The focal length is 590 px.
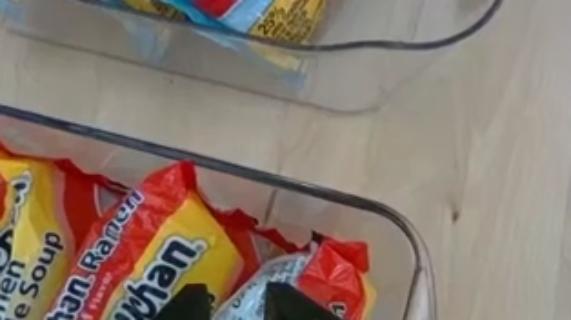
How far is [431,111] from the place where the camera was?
0.32 meters

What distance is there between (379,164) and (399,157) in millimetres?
11

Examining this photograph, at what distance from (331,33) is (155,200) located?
16.1cm

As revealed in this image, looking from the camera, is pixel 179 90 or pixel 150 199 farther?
pixel 179 90

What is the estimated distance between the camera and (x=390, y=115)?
0.31 meters

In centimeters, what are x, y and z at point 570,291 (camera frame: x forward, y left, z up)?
(29.9, -13.1, -6.3)

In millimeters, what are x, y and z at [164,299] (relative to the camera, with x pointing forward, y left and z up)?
(210, 44, -51)

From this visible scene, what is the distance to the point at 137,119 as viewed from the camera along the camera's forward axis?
30.6 cm

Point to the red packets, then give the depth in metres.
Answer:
(10,297), 0.203 metres

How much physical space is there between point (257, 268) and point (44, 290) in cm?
8.3

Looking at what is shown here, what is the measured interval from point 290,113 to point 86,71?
11.2 cm

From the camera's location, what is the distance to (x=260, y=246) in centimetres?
24.6

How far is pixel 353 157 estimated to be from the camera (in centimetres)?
30.7

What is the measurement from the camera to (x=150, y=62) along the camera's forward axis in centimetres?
31.3

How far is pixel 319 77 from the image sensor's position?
0.32m

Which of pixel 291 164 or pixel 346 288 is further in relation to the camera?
pixel 291 164

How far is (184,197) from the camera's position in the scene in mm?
200

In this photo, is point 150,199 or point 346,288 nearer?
point 346,288
